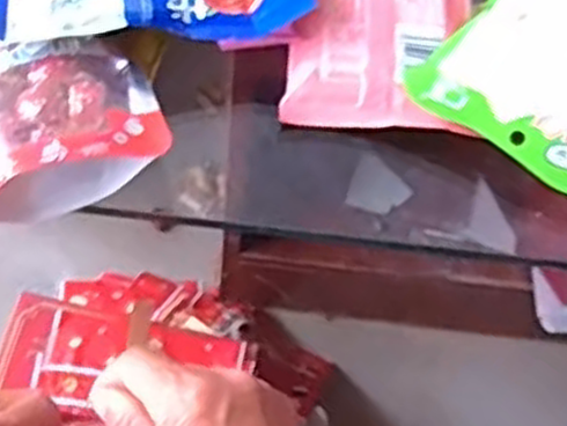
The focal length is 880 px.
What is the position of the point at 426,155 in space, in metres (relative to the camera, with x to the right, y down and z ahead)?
(0.137, -0.057, 0.858)

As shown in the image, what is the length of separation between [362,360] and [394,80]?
0.502 meters

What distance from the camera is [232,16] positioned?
18.70 inches

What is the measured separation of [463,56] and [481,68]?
0.013 m

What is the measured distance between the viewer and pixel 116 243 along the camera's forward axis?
38.05 inches

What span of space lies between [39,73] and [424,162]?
48.8 cm

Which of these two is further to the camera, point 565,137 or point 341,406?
point 341,406

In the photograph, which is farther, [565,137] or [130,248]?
[130,248]

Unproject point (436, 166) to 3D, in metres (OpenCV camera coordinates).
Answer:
(0.147, -0.047, 0.860)

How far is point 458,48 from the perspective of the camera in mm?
471

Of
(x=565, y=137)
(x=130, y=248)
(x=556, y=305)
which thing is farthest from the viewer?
(x=130, y=248)

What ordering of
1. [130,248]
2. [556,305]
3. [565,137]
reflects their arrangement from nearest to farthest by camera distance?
1. [565,137]
2. [556,305]
3. [130,248]

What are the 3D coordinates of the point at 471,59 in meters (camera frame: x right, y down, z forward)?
(0.098, -0.081, 0.463)

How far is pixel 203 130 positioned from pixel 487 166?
12.92 inches

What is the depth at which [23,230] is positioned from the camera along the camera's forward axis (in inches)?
36.81

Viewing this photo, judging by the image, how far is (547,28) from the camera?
477 mm

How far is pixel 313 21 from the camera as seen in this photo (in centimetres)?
48.8

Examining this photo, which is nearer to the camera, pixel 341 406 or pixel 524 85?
pixel 524 85

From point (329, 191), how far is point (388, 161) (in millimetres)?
64

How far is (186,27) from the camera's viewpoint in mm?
466

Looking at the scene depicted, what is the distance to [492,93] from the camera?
453 millimetres

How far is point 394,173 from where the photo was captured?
0.864 m

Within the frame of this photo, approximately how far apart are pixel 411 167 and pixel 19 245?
41.8cm
